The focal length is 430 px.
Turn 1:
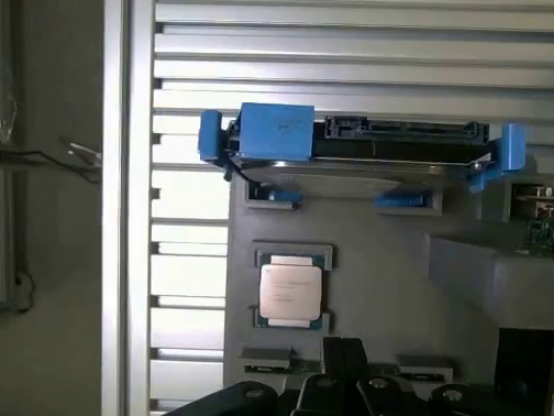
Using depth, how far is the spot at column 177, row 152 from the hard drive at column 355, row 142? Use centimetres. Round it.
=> 19
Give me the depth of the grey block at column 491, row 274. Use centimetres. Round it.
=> 17
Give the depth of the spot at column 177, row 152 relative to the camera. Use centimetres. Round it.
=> 32
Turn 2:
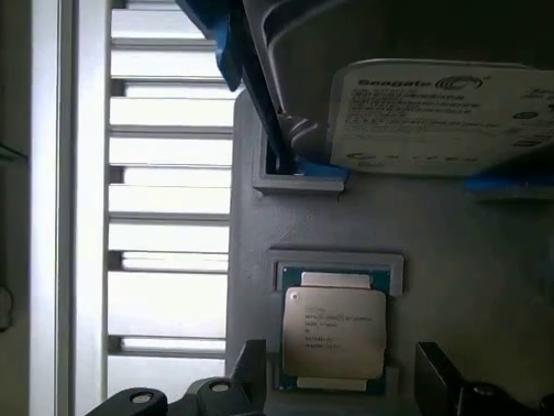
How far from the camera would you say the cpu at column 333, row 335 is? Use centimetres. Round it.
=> 17
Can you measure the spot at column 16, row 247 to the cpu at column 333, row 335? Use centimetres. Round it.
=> 110
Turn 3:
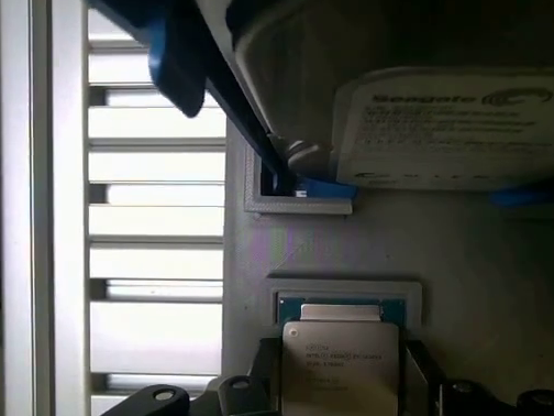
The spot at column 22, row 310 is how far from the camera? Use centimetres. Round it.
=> 18
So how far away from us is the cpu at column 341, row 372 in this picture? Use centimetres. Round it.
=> 14
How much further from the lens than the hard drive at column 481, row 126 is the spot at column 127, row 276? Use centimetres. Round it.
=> 12
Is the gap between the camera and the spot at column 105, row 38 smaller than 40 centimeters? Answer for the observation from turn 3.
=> yes
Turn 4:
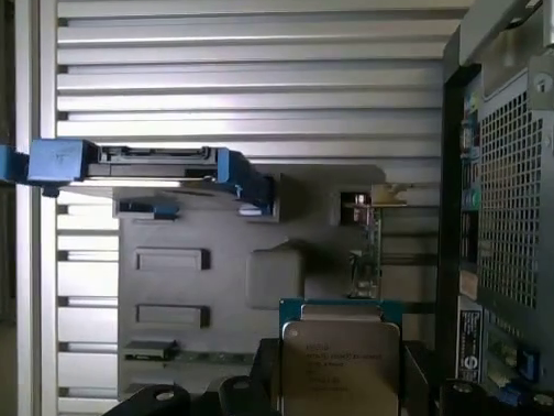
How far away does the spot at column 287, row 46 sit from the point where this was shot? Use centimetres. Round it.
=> 36
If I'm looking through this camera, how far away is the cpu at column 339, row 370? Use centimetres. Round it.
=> 14
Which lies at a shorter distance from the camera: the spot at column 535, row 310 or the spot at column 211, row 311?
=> spot at column 535, row 310
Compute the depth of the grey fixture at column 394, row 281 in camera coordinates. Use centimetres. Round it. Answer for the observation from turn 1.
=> 30
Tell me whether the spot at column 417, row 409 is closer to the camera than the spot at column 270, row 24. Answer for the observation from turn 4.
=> yes
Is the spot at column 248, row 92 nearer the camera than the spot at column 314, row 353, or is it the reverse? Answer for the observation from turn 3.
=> spot at column 248, row 92
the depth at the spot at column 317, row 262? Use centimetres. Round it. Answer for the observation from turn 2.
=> 18
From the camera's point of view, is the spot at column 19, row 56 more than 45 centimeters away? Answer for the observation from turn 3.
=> no
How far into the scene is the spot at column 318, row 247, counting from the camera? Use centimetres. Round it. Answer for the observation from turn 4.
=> 35
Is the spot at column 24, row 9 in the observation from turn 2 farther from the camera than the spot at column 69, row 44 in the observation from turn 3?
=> yes
